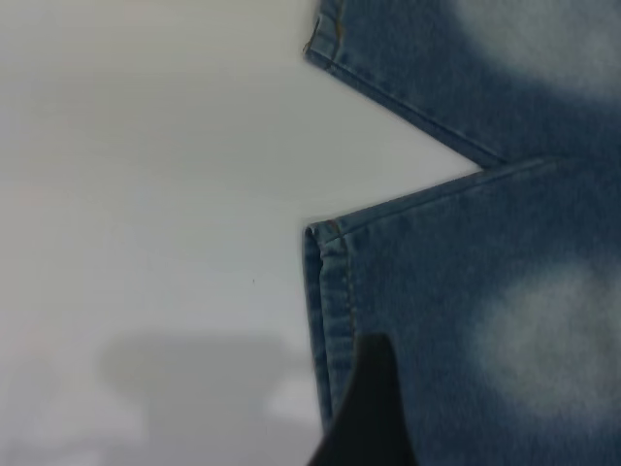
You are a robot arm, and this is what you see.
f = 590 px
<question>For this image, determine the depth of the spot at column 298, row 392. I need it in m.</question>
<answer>0.290 meters</answer>
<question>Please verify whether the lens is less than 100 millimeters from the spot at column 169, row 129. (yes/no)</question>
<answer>no</answer>
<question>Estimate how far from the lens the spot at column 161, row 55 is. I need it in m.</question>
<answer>0.295 meters</answer>
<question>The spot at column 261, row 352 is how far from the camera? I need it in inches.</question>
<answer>11.4 inches</answer>
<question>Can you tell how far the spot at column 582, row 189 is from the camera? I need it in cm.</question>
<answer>32.5 centimeters</answer>
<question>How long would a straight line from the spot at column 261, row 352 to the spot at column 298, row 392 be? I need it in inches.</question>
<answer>1.0 inches</answer>
